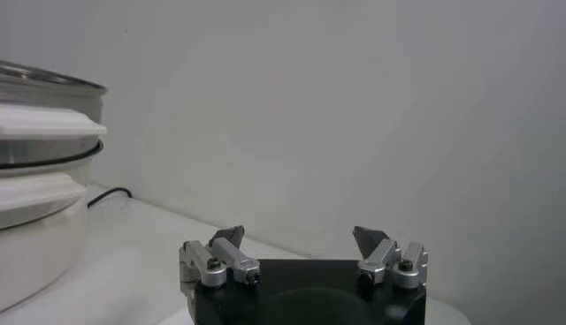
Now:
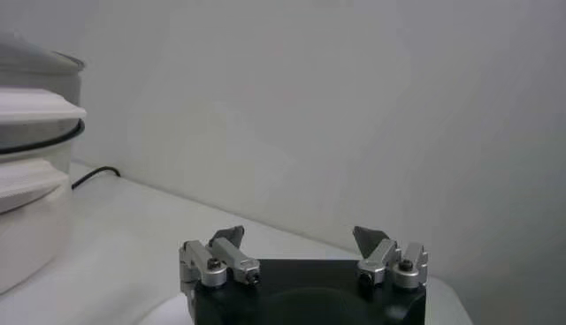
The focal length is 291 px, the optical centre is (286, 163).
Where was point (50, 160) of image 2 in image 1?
[71, 174]
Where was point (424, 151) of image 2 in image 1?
[425, 169]
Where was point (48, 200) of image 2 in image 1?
[66, 213]
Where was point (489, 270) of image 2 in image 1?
[500, 290]
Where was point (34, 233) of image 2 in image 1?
[50, 244]
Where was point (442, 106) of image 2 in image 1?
[441, 125]
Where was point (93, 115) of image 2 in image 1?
[110, 137]
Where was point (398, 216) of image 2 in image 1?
[403, 234]
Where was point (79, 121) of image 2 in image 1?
[98, 141]
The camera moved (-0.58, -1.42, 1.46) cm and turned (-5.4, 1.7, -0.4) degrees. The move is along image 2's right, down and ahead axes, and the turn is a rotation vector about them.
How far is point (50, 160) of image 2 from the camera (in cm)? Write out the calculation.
Same point in image 1: (71, 174)
Lens distortion: small
With the camera's turn undone = (71, 174) rotated by (5.4, -1.7, 0.4) degrees = (57, 145)
Parallax in y = 145 - 160 = -15 px
Pixels from centre = 145 - 163 = -18 px
Depth = (focal length · move down - pixels from centre · move ahead) / parallax = (291 · (-1.42) - (-18) · 1.46) / (-15) = (-413.22 - (-26.28)) / (-15) = -386.94 / (-15) = 25.8 cm
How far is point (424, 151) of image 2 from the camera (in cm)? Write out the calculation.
Same point in image 1: (425, 169)
Lens distortion: small
With the camera's turn undone = (425, 169) rotated by (5.4, -1.7, 0.4) degrees = (415, 143)
Parallax in x = 415 - 424 = -9 px, too small to triangulate
Depth by eye ≈ 43.2 cm
